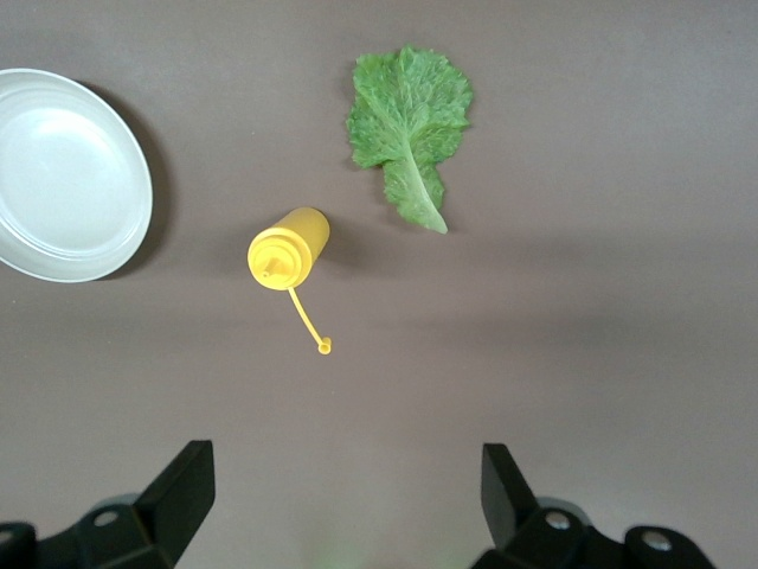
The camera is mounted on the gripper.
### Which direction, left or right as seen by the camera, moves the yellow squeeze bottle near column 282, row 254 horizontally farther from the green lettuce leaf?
left

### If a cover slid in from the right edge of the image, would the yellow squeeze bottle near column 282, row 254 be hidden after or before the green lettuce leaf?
after

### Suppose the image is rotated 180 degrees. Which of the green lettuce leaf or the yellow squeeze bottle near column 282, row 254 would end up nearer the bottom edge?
the green lettuce leaf

